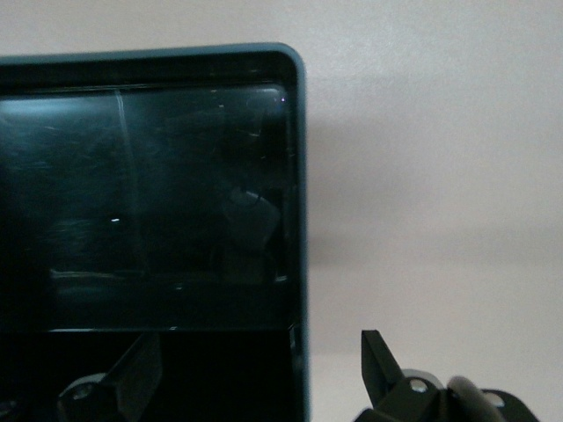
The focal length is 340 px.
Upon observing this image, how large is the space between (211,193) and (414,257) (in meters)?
0.177

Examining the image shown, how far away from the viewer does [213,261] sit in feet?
0.952

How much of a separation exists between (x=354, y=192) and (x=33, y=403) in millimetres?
289

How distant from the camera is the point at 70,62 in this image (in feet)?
0.635

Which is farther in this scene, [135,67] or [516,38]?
[516,38]

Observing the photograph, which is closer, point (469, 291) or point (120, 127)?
point (120, 127)

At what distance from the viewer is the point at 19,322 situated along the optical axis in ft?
1.011

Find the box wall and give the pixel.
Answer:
(299,221)

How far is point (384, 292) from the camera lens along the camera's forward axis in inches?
11.76

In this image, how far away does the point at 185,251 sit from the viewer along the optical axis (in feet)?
0.946

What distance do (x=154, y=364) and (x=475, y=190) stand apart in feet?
0.836

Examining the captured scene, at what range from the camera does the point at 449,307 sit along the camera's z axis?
30.2 centimetres

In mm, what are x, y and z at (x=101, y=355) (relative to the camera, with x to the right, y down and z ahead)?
(-158, 124, 292)

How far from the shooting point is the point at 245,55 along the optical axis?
0.665 ft

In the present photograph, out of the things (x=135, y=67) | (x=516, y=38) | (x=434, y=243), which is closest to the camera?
(x=135, y=67)

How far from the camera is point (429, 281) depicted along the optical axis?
0.294 meters

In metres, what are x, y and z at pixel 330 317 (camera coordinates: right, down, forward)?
(0.042, 0.096, 0.309)

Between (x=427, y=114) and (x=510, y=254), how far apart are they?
0.464ft
